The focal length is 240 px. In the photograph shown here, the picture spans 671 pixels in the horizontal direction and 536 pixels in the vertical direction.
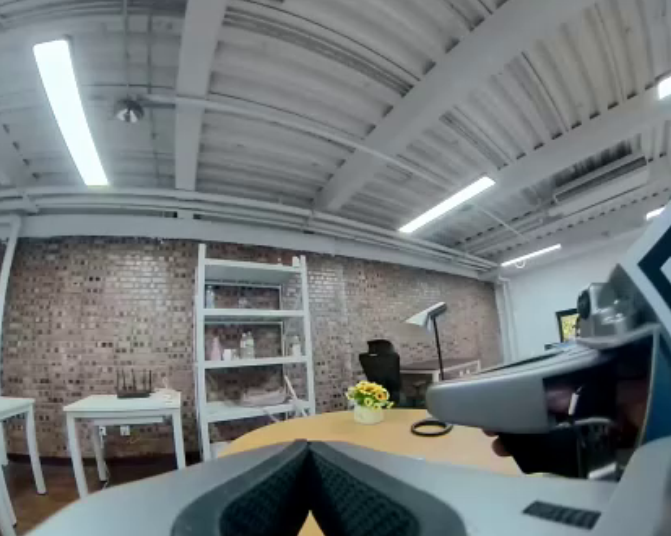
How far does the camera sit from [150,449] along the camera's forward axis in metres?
1.54

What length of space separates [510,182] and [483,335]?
376.3 cm

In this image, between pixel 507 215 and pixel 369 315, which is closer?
pixel 369 315

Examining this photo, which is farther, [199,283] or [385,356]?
[385,356]

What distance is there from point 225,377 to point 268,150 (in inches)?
93.50

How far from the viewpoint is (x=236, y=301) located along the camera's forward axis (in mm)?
2565

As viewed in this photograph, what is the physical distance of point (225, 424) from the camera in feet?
6.64

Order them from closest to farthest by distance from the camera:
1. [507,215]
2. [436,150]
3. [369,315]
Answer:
1. [436,150]
2. [369,315]
3. [507,215]

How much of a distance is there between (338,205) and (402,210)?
4.125 ft

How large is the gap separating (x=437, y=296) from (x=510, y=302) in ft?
8.84

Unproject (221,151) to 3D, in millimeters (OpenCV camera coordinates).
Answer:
(-1073, -1183, 2212)

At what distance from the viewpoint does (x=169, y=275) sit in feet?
7.39

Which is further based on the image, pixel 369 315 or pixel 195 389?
pixel 369 315

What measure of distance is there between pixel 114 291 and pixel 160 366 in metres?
0.91

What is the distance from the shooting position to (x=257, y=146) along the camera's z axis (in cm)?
226.3

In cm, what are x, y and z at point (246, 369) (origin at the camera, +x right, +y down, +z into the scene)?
(-95.2, 108.1, 236.4)

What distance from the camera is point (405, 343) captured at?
3.75m

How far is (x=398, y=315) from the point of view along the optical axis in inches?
151.20

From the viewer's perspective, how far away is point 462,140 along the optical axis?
241.3 cm

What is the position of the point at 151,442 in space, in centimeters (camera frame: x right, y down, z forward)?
(-175.0, 164.0, 157.9)

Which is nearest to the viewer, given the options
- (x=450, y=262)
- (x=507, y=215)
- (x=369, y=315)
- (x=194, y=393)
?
(x=194, y=393)

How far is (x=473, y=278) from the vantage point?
18.389 ft

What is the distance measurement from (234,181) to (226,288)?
1.23 meters
